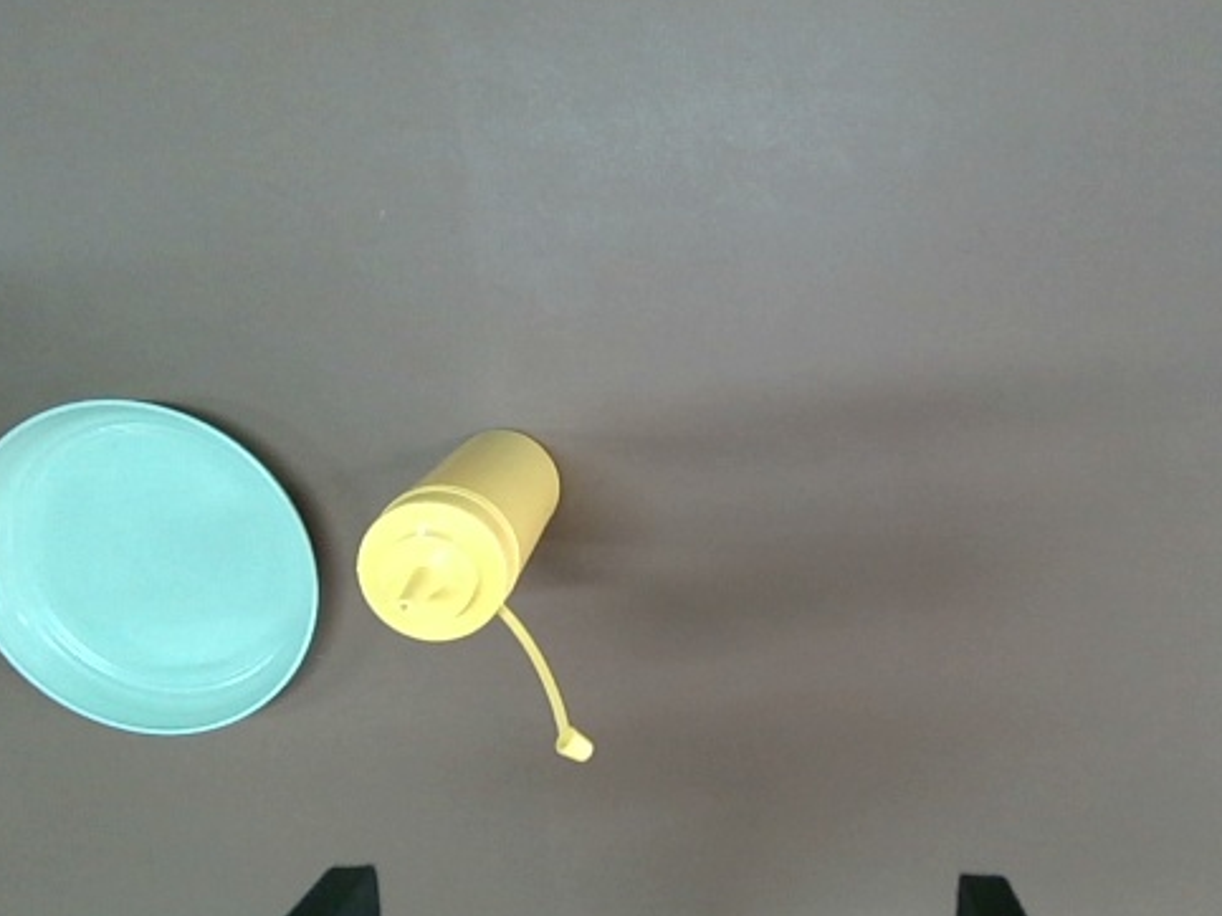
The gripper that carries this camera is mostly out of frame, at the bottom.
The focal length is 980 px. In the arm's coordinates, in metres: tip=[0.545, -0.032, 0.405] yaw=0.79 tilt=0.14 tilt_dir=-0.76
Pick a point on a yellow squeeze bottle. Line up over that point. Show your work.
Yellow squeeze bottle: pixel (446, 552)
Going straight down, the gripper lands at: (713, 460)
Error right in the image ~ -0.107 m
Error up in the image ~ -0.007 m
Image right, in the arm's axes = (cos(yaw), sin(yaw)) = (cos(0.79), sin(0.79)) = (0.704, 0.710)
Image up, in the arm's axes = (-sin(yaw), cos(yaw)) = (-0.710, 0.704)
Move = error right * image right + error up * image up = -0.107 * (0.704, 0.710) + (-0.007) * (-0.710, 0.704) = (-0.070, -0.081) m
Target = tip + move = (0.545, -0.032) + (-0.070, -0.081) = (0.475, -0.113) m
Distance to move = sqrt((-0.070)**2 + (-0.081)**2) = 0.107 m
Lined up before the move (within 0.02 m)? 0.107 >= 0.02, so no
